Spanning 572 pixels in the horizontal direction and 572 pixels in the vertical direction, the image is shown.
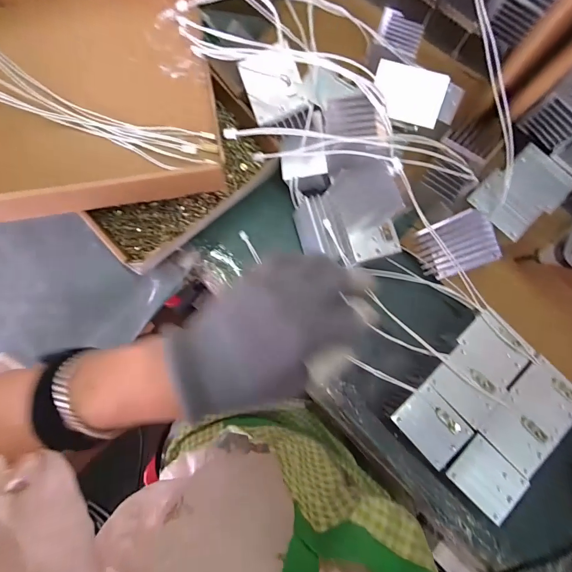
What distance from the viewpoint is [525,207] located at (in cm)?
40.5

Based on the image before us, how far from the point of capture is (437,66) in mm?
496

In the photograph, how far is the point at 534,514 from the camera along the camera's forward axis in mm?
414

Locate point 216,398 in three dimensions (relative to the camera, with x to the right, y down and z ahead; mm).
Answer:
(-40, 65, 206)

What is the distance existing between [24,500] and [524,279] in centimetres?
52.7

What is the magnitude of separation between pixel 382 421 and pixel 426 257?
0.644 ft

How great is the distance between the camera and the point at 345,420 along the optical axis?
0.41 meters

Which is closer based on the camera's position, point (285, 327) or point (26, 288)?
point (285, 327)

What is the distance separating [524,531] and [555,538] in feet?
0.10

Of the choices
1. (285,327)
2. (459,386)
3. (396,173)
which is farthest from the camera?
(459,386)

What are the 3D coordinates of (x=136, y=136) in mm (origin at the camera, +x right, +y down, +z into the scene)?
(-156, -157, 377)

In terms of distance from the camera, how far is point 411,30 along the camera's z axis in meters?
0.41

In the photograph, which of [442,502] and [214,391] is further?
[442,502]

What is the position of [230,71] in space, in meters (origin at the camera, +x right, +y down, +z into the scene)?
(-0.060, -0.231, 0.387)

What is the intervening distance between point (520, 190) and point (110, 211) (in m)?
0.46

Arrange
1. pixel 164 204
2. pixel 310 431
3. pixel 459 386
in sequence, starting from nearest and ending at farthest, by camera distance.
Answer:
pixel 459 386 < pixel 164 204 < pixel 310 431

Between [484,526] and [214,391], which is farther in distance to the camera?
[484,526]

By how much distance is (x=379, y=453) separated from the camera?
40.5 centimetres

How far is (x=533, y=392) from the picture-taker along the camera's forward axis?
0.38 meters

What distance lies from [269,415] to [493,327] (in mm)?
332

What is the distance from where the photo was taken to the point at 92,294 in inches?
16.53

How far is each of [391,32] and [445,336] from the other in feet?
1.16

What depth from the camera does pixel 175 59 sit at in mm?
397
